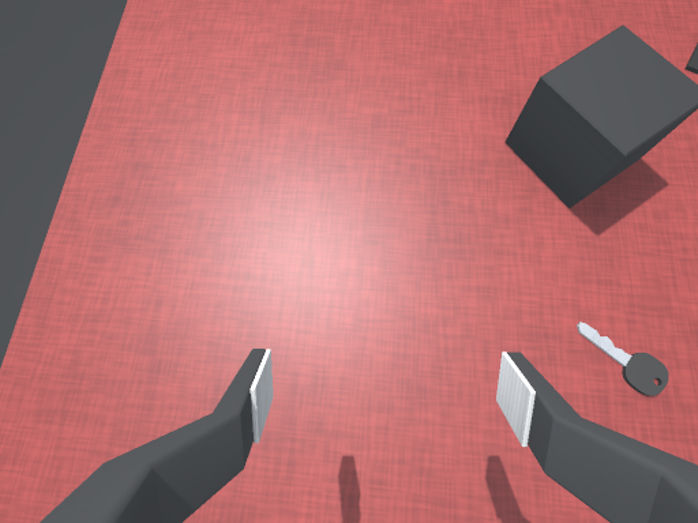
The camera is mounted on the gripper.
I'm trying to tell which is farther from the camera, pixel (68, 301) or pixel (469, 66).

Pixel (469, 66).

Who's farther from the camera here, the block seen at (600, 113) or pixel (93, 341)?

Pixel (93, 341).

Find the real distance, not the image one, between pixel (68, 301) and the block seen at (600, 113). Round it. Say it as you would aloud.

Thirty-one centimetres.

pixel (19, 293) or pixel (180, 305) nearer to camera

Pixel (180, 305).

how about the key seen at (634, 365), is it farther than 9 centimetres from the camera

Yes.

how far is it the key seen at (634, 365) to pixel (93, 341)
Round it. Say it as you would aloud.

Thirty centimetres.

